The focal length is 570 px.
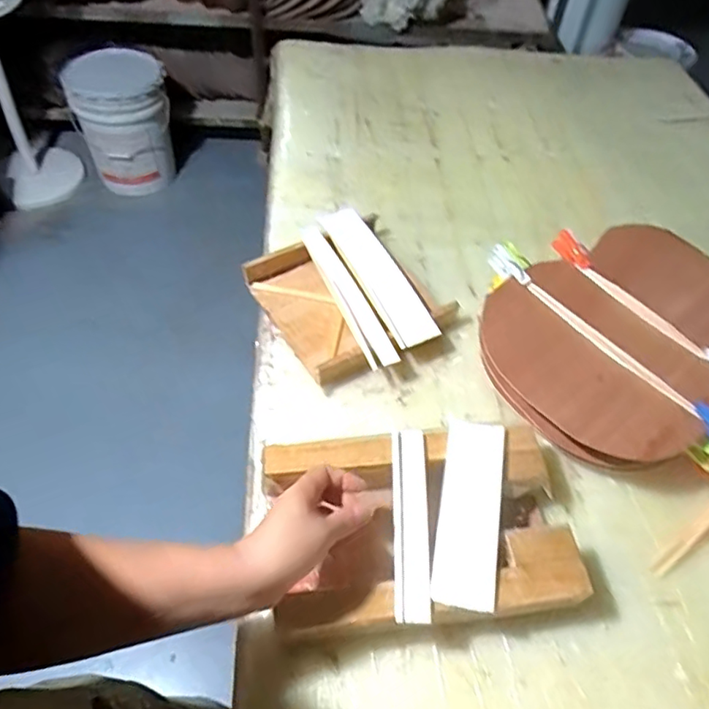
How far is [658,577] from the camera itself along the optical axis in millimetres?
554

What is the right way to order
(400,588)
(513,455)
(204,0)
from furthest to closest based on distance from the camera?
(204,0), (513,455), (400,588)

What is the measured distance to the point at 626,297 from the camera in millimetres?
653

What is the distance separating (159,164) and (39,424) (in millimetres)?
928

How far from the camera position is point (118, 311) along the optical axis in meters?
1.960

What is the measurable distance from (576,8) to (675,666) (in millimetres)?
1956

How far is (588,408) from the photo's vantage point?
0.584 m

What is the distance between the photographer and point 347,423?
2.132 ft

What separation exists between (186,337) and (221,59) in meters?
0.942

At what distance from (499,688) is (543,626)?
7.0 cm

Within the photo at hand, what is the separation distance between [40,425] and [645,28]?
2565mm

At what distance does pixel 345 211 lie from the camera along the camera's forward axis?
0.811 m

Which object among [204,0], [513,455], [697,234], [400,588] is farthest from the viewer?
[204,0]

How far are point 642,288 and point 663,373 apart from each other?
0.124 metres

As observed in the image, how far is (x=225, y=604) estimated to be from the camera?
1.311ft

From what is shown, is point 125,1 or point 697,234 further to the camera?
point 125,1

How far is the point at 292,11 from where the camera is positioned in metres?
1.709

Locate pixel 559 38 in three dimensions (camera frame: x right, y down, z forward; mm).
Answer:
(671, -1034, 1877)

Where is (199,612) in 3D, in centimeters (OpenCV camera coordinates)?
(-10.6, 17.8, 39.6)

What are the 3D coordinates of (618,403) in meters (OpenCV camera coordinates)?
(0.269, 0.050, 0.583)

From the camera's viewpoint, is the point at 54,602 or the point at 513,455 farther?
the point at 513,455

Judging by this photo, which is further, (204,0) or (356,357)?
(204,0)

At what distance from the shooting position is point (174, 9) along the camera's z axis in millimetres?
1813
